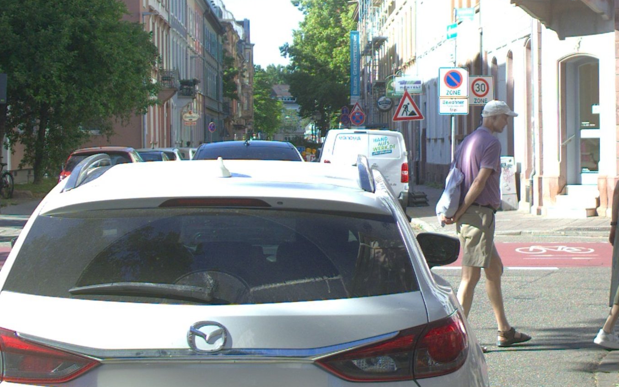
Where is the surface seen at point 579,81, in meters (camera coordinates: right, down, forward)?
(5.15, -2.13, 29.87)

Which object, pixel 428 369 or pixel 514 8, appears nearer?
pixel 428 369

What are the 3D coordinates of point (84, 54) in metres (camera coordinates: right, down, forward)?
(-5.96, -3.66, 41.72)

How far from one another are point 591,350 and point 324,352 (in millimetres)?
7134

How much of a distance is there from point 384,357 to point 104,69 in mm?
39055

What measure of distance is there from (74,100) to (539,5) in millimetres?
20138

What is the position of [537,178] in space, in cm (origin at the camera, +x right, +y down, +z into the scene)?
(478, -31, 3292)

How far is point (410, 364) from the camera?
4607 millimetres

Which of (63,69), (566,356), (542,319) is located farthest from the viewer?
(63,69)

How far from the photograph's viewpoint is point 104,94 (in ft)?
139

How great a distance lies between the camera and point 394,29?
78.0m

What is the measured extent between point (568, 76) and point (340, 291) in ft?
84.7

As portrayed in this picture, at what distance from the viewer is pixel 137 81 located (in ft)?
141

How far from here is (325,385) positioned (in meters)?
4.58

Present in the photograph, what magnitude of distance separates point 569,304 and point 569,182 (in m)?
15.8

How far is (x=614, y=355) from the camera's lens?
11167 mm

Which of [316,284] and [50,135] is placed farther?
[50,135]

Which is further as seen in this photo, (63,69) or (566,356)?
(63,69)

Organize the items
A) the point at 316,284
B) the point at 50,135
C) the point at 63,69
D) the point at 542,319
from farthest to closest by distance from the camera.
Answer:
the point at 50,135
the point at 63,69
the point at 542,319
the point at 316,284

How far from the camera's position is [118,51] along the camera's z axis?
42024 mm

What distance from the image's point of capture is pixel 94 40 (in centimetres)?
4314

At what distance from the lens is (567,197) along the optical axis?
29.9 metres

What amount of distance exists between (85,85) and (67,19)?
1888 mm
